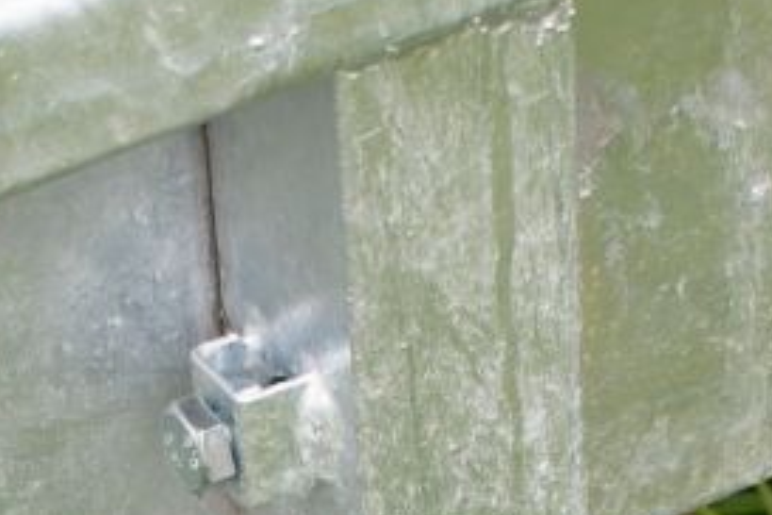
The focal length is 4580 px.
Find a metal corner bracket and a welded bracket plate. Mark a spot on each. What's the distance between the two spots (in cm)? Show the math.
Metal corner bracket: at (253, 425), depth ≈ 99.2 cm
Welded bracket plate: at (425, 408), depth ≈ 99.9 cm
Offset in the image plane ≈ 3.8 cm
Depth offset = 99.9 - 99.2 = 0.7 cm
Distance = sqrt(offset in the image plane^2 + depth offset^2) = sqrt(3.8^2 + 0.7^2) = 3.9 cm
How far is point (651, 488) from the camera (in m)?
1.101
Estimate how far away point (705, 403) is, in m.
1.090
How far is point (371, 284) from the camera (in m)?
0.968
